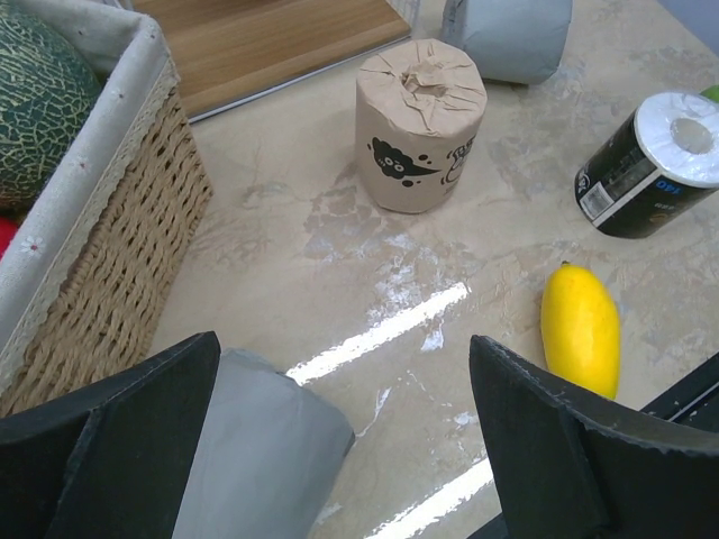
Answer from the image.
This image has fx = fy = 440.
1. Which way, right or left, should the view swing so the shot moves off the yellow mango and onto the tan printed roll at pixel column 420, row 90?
left
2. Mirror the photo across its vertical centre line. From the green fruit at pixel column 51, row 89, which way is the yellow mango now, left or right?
left
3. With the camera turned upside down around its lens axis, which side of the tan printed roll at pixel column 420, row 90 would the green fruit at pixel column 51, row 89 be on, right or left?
right
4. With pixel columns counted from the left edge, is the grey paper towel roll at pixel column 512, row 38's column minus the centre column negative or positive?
positive
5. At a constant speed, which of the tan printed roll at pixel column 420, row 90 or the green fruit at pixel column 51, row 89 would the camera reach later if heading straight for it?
the tan printed roll
